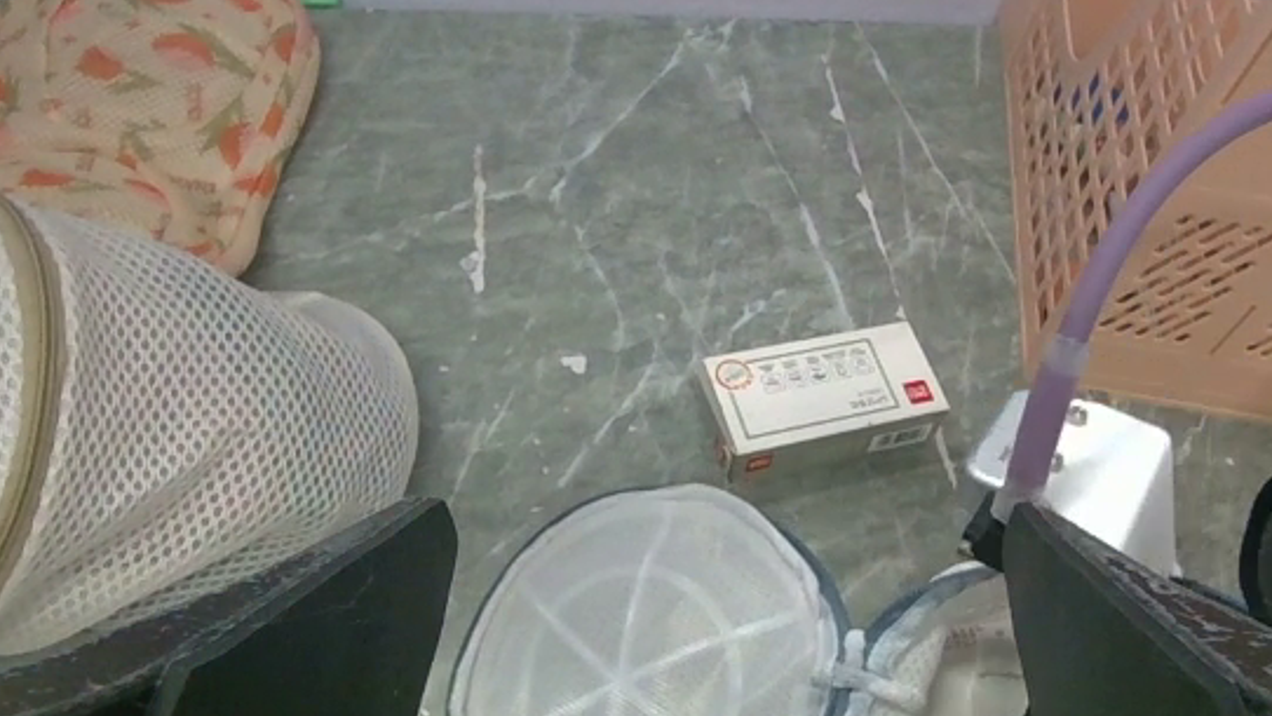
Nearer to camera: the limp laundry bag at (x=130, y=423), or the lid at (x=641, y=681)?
the limp laundry bag
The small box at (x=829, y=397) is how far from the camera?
roughly 48.0 cm
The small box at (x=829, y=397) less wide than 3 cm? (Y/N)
N
